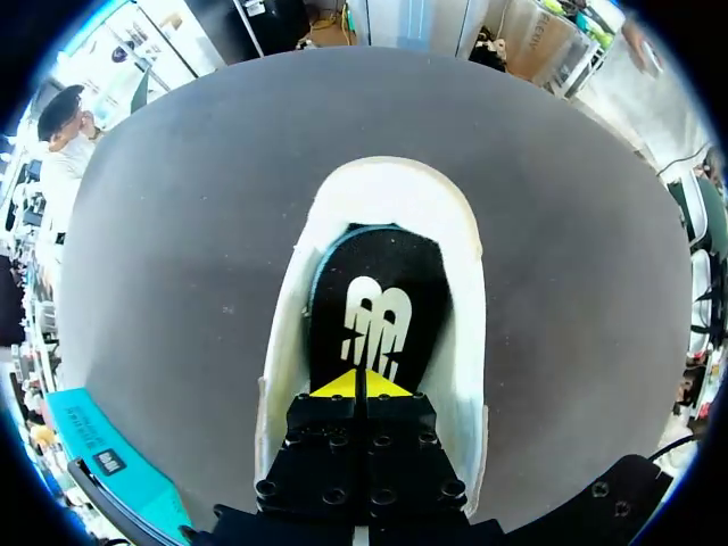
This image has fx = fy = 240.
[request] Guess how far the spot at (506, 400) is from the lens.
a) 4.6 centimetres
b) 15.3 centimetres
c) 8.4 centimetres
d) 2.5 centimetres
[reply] b)
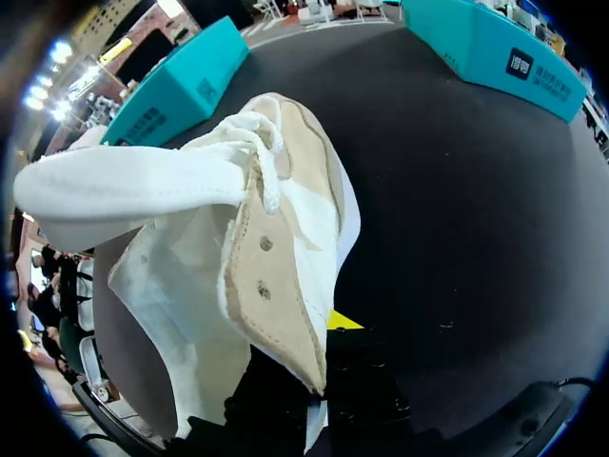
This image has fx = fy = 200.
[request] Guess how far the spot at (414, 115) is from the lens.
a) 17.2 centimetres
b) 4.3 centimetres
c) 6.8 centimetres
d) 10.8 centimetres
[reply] a)
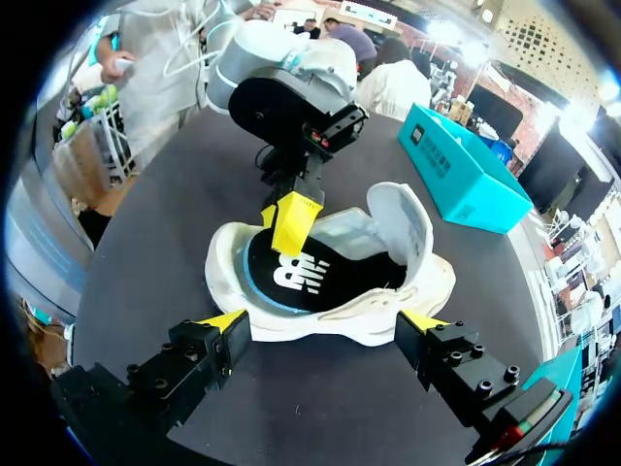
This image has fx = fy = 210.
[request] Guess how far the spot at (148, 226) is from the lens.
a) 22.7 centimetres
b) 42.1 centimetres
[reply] a)
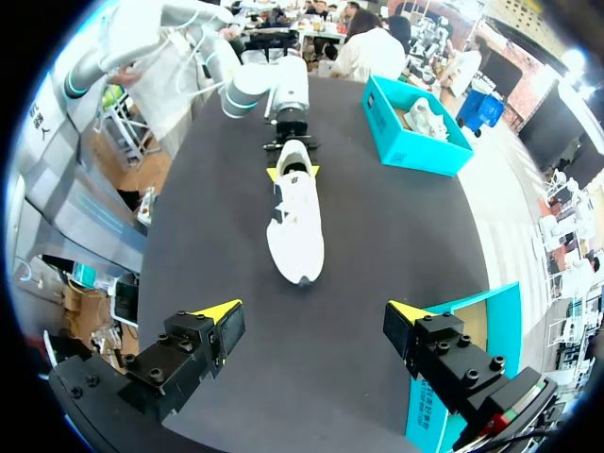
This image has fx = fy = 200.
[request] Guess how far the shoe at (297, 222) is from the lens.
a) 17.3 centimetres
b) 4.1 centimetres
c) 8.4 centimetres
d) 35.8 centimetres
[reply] d)
